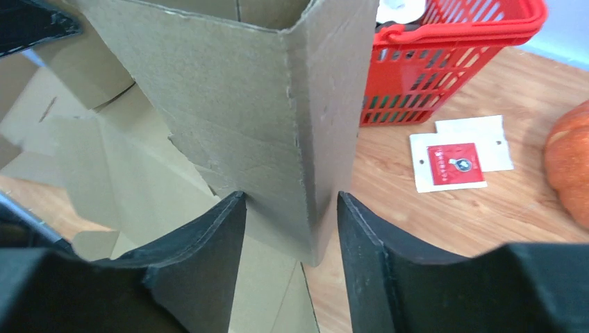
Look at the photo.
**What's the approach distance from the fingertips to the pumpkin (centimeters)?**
Approx. 19.3 cm.

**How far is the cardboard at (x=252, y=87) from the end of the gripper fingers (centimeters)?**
Approx. 7.9 cm.

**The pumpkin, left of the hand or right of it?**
Right.

